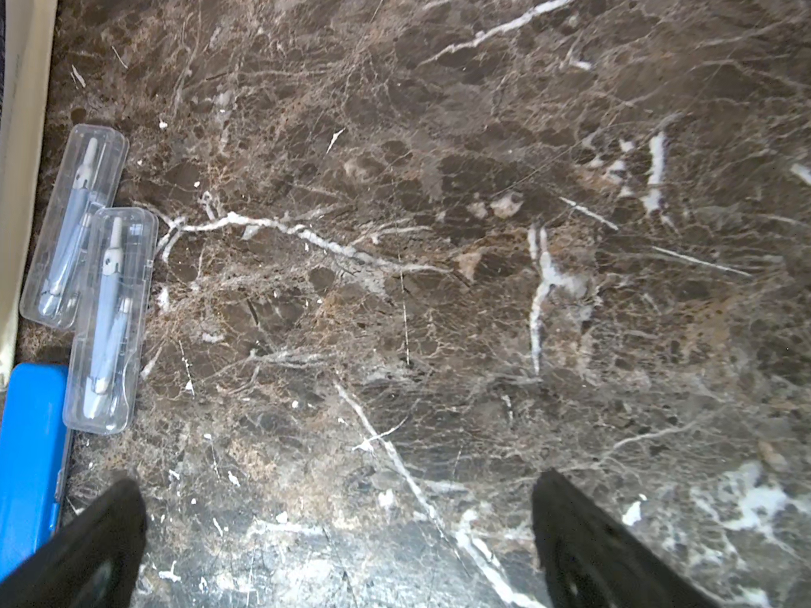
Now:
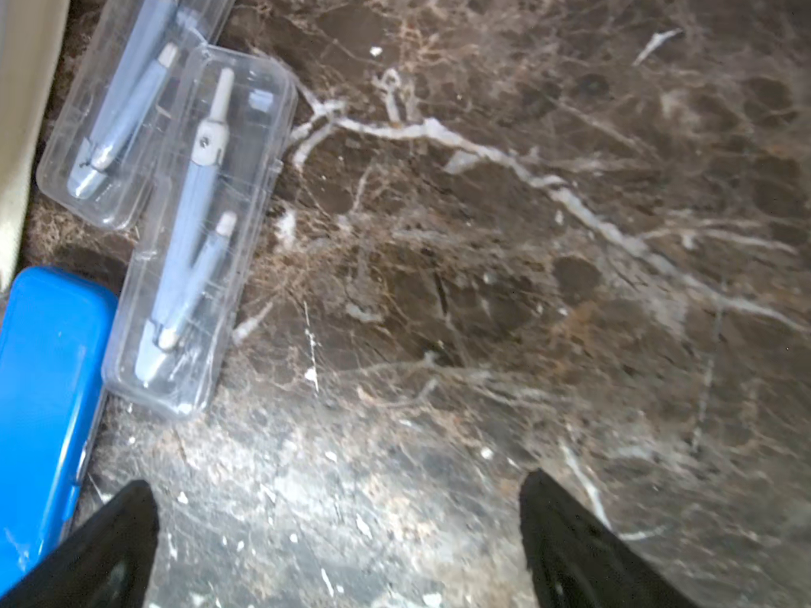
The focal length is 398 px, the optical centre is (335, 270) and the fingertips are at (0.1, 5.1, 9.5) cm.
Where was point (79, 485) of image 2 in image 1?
[59, 504]
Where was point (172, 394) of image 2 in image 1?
[107, 420]
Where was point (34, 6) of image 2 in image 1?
[12, 215]
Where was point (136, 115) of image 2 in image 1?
[71, 257]
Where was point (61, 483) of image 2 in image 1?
[46, 502]
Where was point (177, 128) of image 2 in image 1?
[92, 258]
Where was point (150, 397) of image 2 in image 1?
[93, 425]
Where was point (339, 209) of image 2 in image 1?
[190, 278]
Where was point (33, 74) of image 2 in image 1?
[16, 251]
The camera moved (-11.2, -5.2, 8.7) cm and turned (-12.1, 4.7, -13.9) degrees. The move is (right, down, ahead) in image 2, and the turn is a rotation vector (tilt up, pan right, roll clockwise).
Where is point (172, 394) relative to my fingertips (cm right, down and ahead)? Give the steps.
Same point in image 1: (107, 420)
Lens distortion: small
Without the rotation = (107, 420) rotated by (12.1, -4.7, 13.9) degrees = (52, 274)
Disparity in x = 52 - 172 = -120 px
Pixels from centre = 52 - 335 = -283 px
Depth = (focal length * move right - pixels from centre * move ahead) / disparity = (398 * (-11.2) - (-283) * 8.7) / (-120) = (-4457.6 - (-2462.1)) / (-120) = -1995.5 / (-120) = 16.6 cm
Right of the camera: about -6.8 cm
Down from the camera: about 4.9 cm
Offset = (right, down, depth) - fingertips = (-6.8, 4.9, 16.6) - (0.1, 5.1, 9.5) = (-6.9, -0.2, 7.1) cm
Is that point where the fingertips would close? no
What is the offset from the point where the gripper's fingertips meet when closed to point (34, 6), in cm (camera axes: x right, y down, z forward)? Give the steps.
Same point in image 1: (12, 215)
Lens distortion: small
Without the rotation = (12, 215) rotated by (12.1, -4.7, 13.9) degrees = (-38, 23)
Disparity in x = -38 - 34 = -72 px
Pixels from centre = -38 - 335 = -373 px
Depth = (focal length * move right - pixels from centre * move ahead) / disparity = (398 * (-11.2) - (-373) * 8.7) / (-72) = (-4457.6 - (-3245.1)) / (-72) = -1212.5 / (-72) = 16.8 cm
Right of the camera: about -12.7 cm
Down from the camera: about -10.4 cm
Offset = (right, down, depth) - fingertips = (-12.7, -10.4, 16.8) - (0.1, 5.1, 9.5) = (-12.8, -15.5, 7.3) cm
Is that point where the fingertips would close? no
